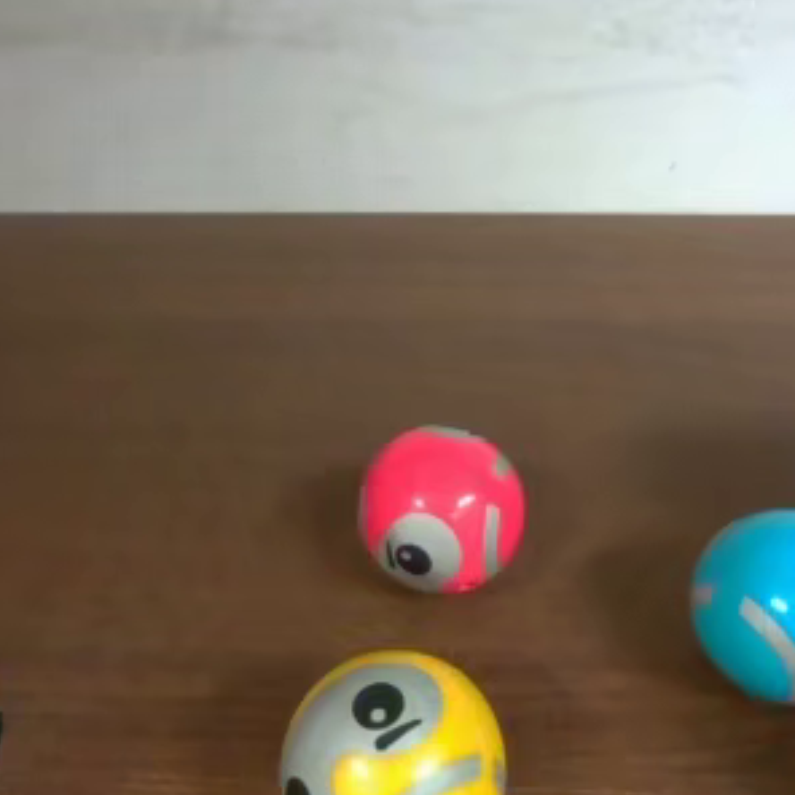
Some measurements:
How wide is the red ball at (444, 492) where the fingers would close on it in millimeters? No need to be exact. Answer: 55 mm
From the yellow ball at (396, 747), how far is the red ball at (444, 492) in millimeters? No need to be exact. Answer: 101 mm
Which is more close to camera, the yellow ball at (396, 747) or the red ball at (444, 492)? Answer: The yellow ball
